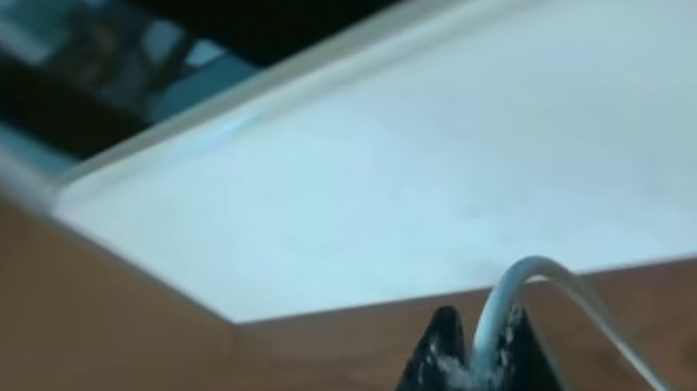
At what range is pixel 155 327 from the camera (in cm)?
114.8

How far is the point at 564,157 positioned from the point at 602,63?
0.400 ft

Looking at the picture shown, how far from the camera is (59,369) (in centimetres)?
104.9

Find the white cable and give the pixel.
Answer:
[529,269]

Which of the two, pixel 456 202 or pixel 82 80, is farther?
pixel 82 80

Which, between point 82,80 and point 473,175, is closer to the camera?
point 473,175

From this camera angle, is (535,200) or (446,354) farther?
(535,200)

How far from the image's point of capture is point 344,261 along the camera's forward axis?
903mm

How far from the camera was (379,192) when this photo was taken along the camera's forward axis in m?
0.745

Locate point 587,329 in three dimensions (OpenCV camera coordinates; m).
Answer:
(0.255, 0.143, 0.704)

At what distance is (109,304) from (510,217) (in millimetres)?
676

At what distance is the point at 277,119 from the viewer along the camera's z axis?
27.54 inches

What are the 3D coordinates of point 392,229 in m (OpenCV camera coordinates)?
(0.054, 0.039, 0.800)

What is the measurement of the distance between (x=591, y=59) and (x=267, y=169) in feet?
1.328

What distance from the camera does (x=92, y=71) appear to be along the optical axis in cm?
102.5

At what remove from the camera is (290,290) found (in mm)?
1038

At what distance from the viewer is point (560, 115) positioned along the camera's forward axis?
0.557 m

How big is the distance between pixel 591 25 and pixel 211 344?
2.987 feet
